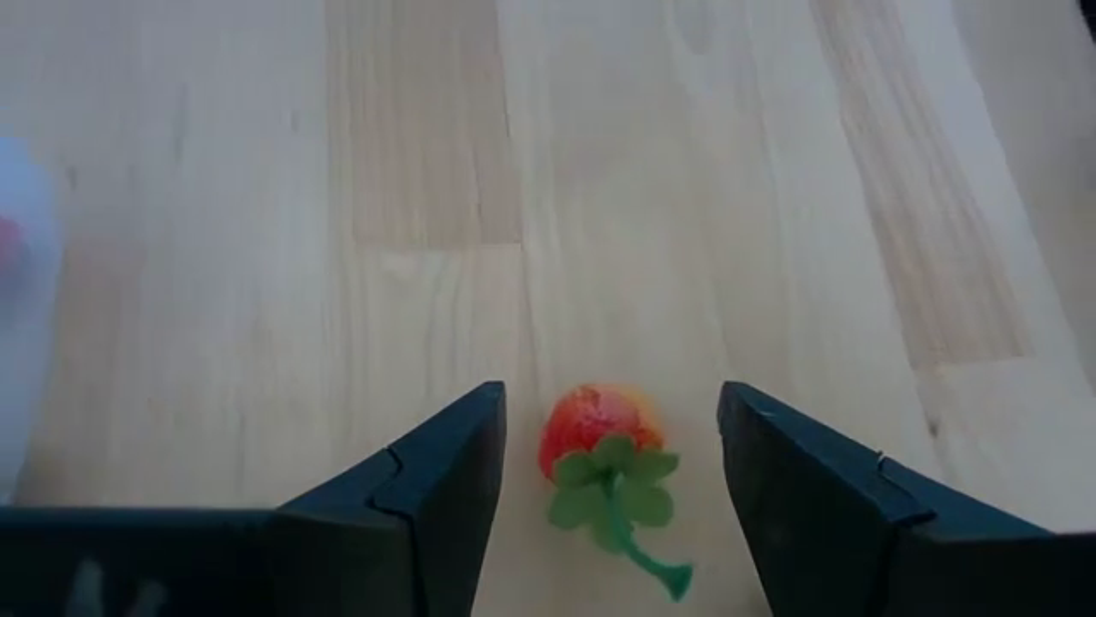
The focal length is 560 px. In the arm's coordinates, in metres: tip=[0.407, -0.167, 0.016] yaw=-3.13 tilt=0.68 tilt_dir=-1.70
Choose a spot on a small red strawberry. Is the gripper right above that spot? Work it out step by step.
Small red strawberry: pixel (596, 427)
Where the gripper would land: (599, 413)
Error right in the picture: about 0.000 m
Error up in the picture: about -0.003 m
Picture right, in the arm's axes = (cos(yaw), sin(yaw)) = (cos(-3.13), sin(-3.13)) = (-1.000, -0.012)
Picture up, in the arm's axes = (-sin(yaw), cos(yaw)) = (0.012, -1.000)
Move = error right * picture right + error up * picture up = 0.000 * (-1.000, -0.012) + (-0.003) * (0.012, -1.000) = (0.000, 0.003) m
Target = tip + move = (0.407, -0.167) + (0.000, 0.003) = (0.407, -0.164) m
Length of the move = sqrt(0.000^2 + 0.003^2) = 0.003 m
Lined up (within 0.02 m)? 0.003 < 0.02, so yes
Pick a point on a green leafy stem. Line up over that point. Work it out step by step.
Green leafy stem: pixel (619, 503)
Where the gripper would land: (599, 413)
Error right in the picture: about 0.005 m
Error up in the picture: about -0.017 m
Picture right, in the arm's axes = (cos(yaw), sin(yaw)) = (cos(-3.13), sin(-3.13)) = (-1.000, -0.012)
Picture up, in the arm's axes = (-sin(yaw), cos(yaw)) = (0.012, -1.000)
Move = error right * picture right + error up * picture up = 0.005 * (-1.000, -0.012) + (-0.017) * (0.012, -1.000) = (-0.005, 0.017) m
Target = tip + move = (0.407, -0.167) + (-0.005, 0.017) = (0.402, -0.150) m
Length of the move = sqrt((-0.005)^2 + 0.017^2) = 0.018 m
Lined up to begin with (within 0.02 m)? 0.018 < 0.02, so yes
